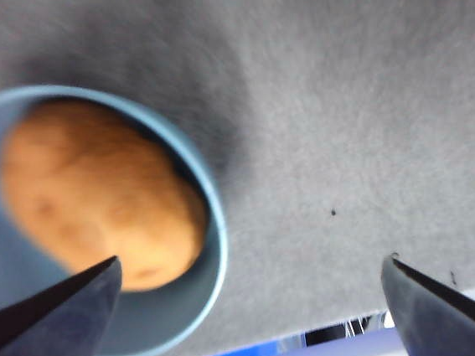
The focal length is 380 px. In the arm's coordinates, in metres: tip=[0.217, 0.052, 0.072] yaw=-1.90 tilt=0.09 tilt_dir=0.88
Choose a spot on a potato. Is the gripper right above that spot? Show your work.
Potato: at (99, 203)
Going straight down, the gripper lands at: (266, 198)
Error right in the image ~ -0.059 m
Error up in the image ~ 0.018 m
Image right, in the arm's axes = (cos(yaw), sin(yaw)) = (cos(-1.90), sin(-1.90)) = (-0.323, -0.946)
Image up, in the arm's axes = (-sin(yaw), cos(yaw)) = (0.946, -0.323)
Move = error right * image right + error up * image up = -0.059 * (-0.323, -0.946) + 0.018 * (0.946, -0.323) = (0.036, 0.050) m
Target = tip + move = (0.217, 0.052) + (0.036, 0.050) = (0.253, 0.102) m
Length of the move = sqrt(0.036**2 + 0.050**2) = 0.062 m
Lined up (within 0.02 m)? 0.062 >= 0.02, so no
